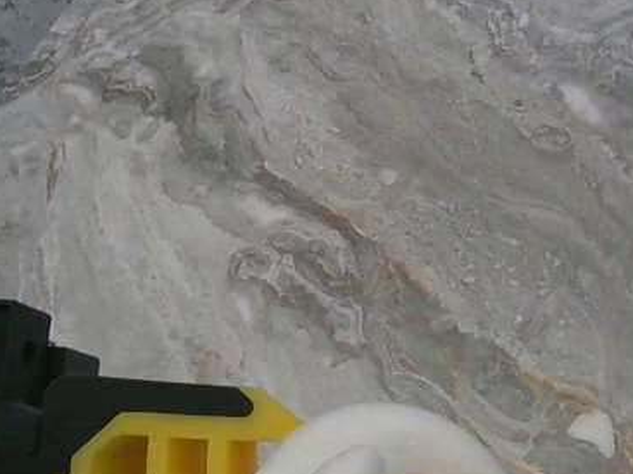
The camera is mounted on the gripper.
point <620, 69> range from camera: 38 cm
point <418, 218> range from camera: 38 cm
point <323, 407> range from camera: 36 cm
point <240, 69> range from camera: 48 cm
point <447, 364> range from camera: 34 cm
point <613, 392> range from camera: 31 cm
